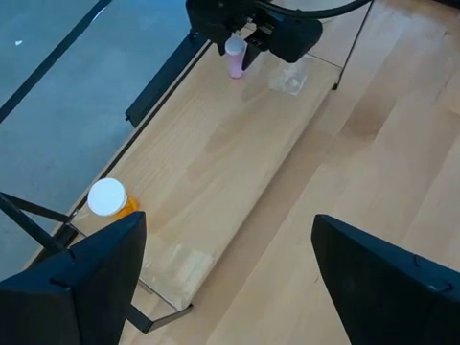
Wedging a spacer between the white cap at <106, 199> and the pink bottle at <236, 73>, should it be placed just right or left of the white cap at <106, 199> in the image?
right

Which of the white cap at <106, 199> or the pink bottle at <236, 73> would come nearer the other if slid leftward in the camera's view?
the pink bottle

